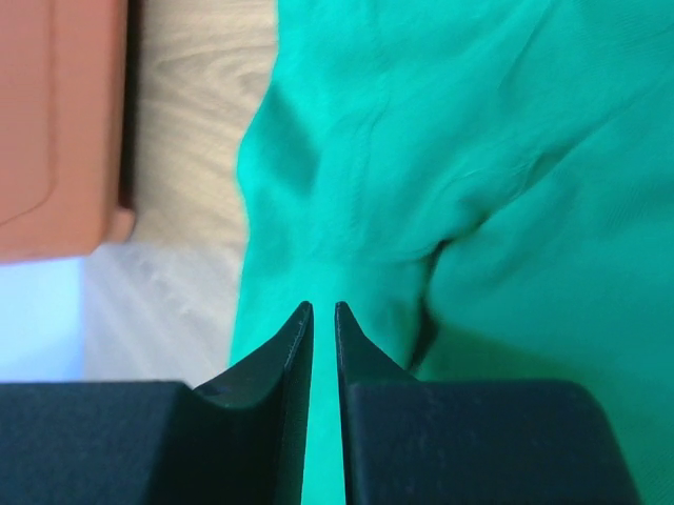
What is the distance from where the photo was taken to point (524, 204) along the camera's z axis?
117 mm

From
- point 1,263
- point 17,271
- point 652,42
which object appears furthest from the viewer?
point 17,271

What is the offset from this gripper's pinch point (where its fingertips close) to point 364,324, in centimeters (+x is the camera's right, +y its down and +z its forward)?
(1.6, 0.8, 1.3)

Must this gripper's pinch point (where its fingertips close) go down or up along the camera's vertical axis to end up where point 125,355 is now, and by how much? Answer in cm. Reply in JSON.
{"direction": "down", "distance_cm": 8.6}

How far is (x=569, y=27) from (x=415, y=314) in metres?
0.097

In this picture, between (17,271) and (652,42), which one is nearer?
(652,42)

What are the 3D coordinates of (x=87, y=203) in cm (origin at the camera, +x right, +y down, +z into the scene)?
(-20.2, -4.1, 32.8)

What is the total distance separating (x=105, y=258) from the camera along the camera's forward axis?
0.454 m

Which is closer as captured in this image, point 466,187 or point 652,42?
point 652,42

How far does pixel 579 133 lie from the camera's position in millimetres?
108

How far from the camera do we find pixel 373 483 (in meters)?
0.032

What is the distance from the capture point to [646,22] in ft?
0.316

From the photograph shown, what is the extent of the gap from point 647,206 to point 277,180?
13.8cm

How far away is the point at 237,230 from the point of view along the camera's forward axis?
243 millimetres

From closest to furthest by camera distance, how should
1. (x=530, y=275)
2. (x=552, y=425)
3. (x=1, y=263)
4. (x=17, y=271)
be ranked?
(x=552, y=425), (x=530, y=275), (x=1, y=263), (x=17, y=271)

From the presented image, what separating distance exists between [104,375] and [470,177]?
0.535 metres

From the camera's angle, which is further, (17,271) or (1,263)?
(17,271)

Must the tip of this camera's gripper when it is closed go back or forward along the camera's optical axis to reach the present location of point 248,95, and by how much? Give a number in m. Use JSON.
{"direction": "forward", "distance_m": 0.073}

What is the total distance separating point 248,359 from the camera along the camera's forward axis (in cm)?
9.3

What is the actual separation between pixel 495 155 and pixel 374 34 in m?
0.064

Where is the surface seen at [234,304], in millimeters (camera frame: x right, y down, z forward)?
(-65, 31, 253)

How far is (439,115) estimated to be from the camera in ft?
0.425

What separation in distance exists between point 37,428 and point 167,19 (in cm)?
32.3

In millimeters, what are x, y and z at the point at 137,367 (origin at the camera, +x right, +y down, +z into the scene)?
(-202, 113, 409)

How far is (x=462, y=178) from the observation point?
0.128 meters

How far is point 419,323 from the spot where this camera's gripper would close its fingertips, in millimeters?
36

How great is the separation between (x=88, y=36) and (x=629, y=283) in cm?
34.6
